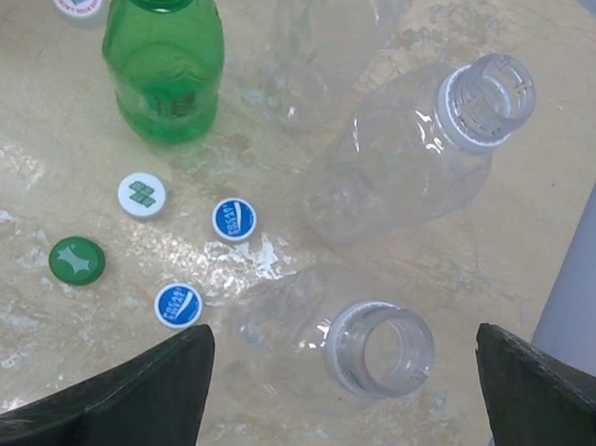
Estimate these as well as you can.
Question: Planning a pinch grasp on the white cap near (142, 193): how wide is it, in m? Answer in a sentence.
Answer: It's about 0.029 meters across.

Question: Checking: how far is the green cap near (75, 257) from the green bottle near (164, 38), in m? Tell me briefly.
Answer: Just about 0.150 meters.

